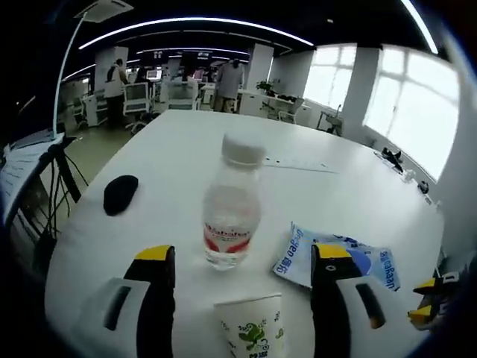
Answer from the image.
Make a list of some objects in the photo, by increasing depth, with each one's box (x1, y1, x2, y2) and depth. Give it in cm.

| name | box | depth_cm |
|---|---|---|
| clear plastic bottle | [203, 134, 265, 271] | 11.8 |
| black computer mouse | [104, 175, 139, 216] | 22.2 |
| white ruler | [264, 156, 338, 174] | 49.0 |
| computer monitor | [126, 84, 147, 101] | 183.5 |
| white office chair | [123, 83, 151, 134] | 192.8 |
| white office chair | [165, 81, 199, 110] | 204.4 |
| computer monitor | [146, 69, 162, 81] | 227.7 |
| white office chair | [278, 98, 304, 124] | 285.5 |
| white office chair | [295, 105, 312, 127] | 306.3 |
| green potted plant | [256, 81, 273, 95] | 313.4 |

